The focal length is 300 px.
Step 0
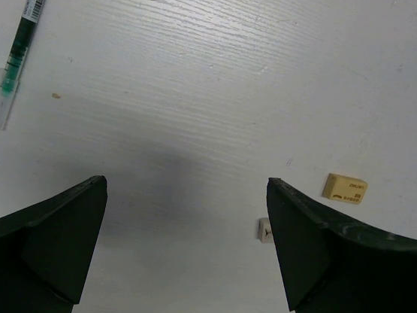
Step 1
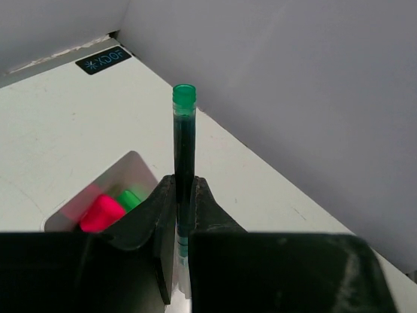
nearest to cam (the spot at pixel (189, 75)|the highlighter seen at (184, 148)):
The highlighter seen at (184, 148).
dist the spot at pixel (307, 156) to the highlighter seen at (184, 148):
18.3 inches.
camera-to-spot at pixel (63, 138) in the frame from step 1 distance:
14.3 inches.
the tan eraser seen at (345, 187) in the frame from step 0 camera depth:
10.5 inches.
